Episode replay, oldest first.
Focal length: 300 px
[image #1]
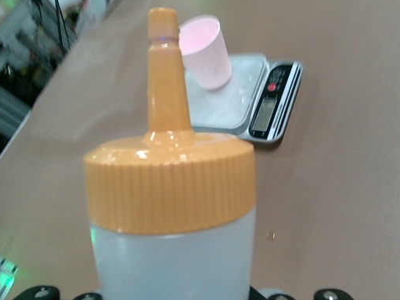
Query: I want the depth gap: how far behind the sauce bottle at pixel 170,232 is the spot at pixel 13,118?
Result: ~135.1 centimetres
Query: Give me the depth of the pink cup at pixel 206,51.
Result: ~41.5 centimetres
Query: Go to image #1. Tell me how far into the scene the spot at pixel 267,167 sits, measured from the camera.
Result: ~41.5 centimetres
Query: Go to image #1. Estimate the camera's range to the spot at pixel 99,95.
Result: ~67.7 centimetres
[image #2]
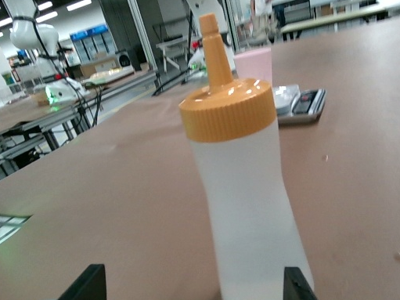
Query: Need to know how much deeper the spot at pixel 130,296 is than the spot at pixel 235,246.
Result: ~8.2 centimetres
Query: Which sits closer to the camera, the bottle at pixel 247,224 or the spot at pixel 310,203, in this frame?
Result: the bottle at pixel 247,224
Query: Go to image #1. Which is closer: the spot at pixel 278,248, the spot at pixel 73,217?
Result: the spot at pixel 278,248
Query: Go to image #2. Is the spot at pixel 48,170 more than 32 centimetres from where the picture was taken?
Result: yes
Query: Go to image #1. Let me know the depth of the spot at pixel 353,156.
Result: ~37.1 centimetres
